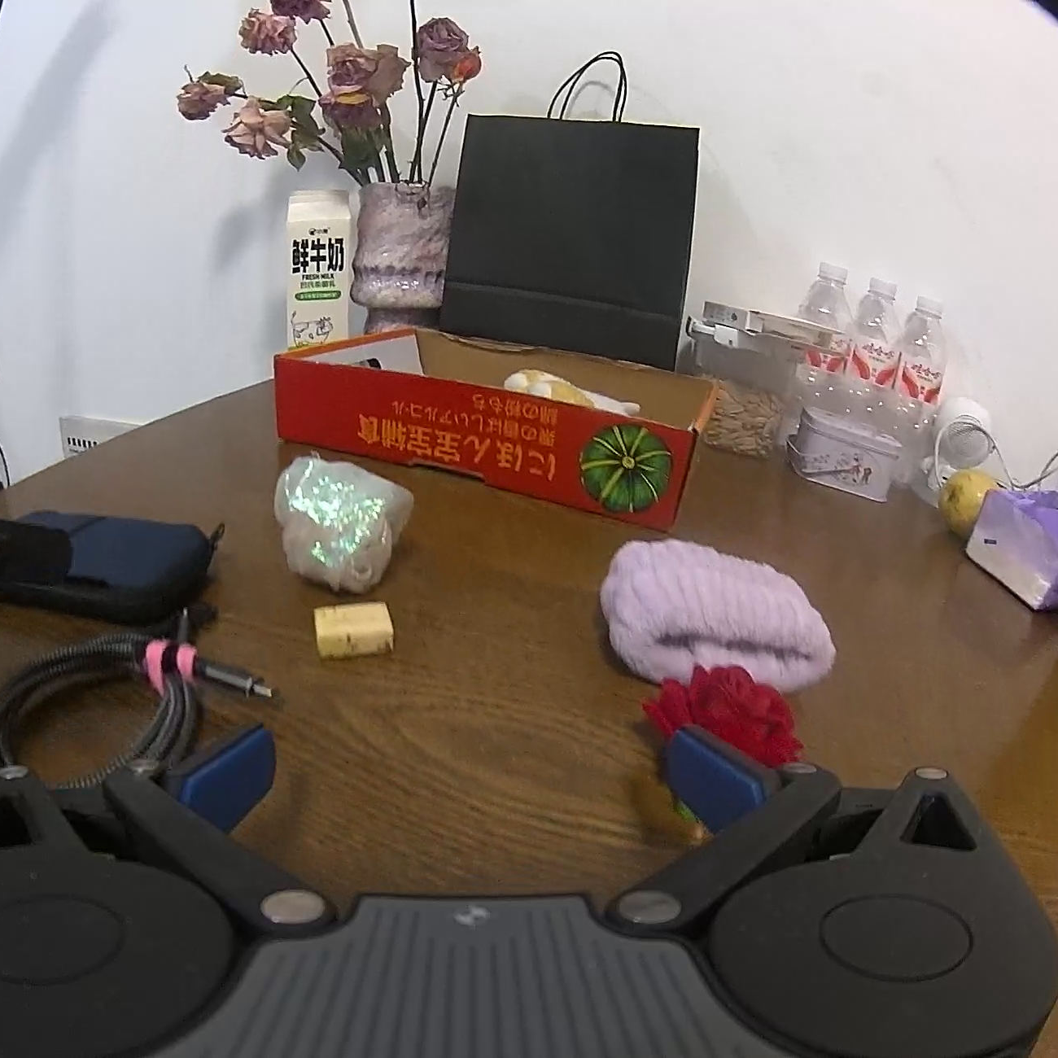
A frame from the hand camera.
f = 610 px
the green fruit at (x=623, y=461) span across: 56 millimeters
the red cardboard box distance from viewpoint: 401 millimeters
